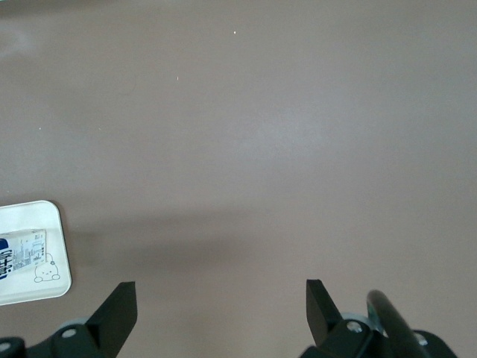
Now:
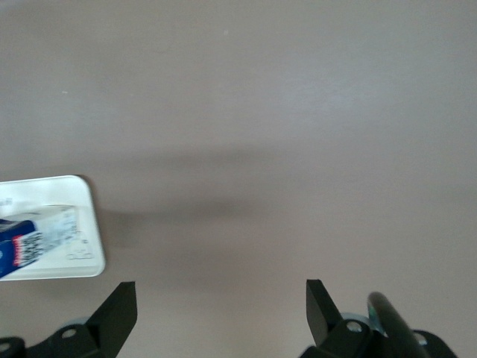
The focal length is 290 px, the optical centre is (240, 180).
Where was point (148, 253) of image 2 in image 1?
[113, 269]
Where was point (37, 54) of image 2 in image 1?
[17, 98]
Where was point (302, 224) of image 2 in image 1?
[248, 231]
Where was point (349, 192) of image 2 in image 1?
[284, 201]
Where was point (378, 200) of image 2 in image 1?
[307, 207]
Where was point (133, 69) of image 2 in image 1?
[101, 109]
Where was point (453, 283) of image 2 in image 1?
[375, 273]
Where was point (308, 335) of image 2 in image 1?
[261, 336]
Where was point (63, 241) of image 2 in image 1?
[32, 261]
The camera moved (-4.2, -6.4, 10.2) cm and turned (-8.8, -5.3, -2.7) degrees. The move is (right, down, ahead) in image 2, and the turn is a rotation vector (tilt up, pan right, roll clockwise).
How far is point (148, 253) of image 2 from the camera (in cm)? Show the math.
In image 1: (113, 269)
Lens distortion: small
Without the rotation = (113, 269) rotated by (8.8, 5.3, 2.7) degrees = (145, 215)
Shift in y = 215 - 253 = -38 px
Pixels from centre = 215 - 180 = 35 px
Depth = (focal length * move down - pixels from centre * move ahead) / shift = (290 * (-6.4) - 35 * 10.2) / (-38) = (-1856 - 357) / (-38) = -2213 / (-38) = 58.2 cm
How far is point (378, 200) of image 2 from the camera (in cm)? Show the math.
In image 1: (307, 207)
Lens distortion: small
Without the rotation = (307, 207) rotated by (8.8, 5.3, 2.7) degrees = (335, 166)
Shift in x = 335 - 378 = -43 px
Pixels from centre = 335 - 240 = 95 px
Depth = (focal length * move right - pixels from centre * move ahead) / shift = (290 * (-4.2) - 95 * 10.2) / (-43) = (-1218 - 969) / (-43) = -2187 / (-43) = 50.9 cm
